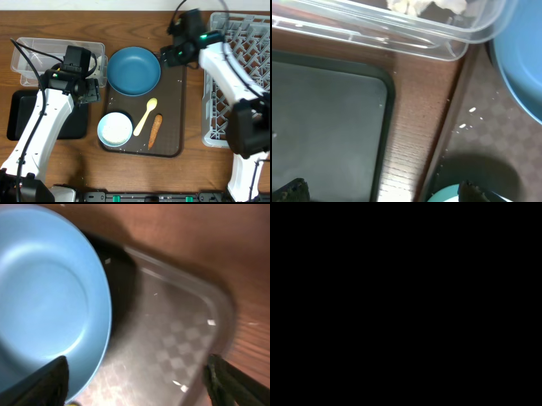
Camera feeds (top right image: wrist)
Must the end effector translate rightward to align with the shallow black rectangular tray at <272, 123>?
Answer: no
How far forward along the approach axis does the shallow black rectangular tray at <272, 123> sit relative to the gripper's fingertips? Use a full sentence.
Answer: The along-axis distance from the fingertips to the shallow black rectangular tray at <272, 123> works out to 14.5 cm.
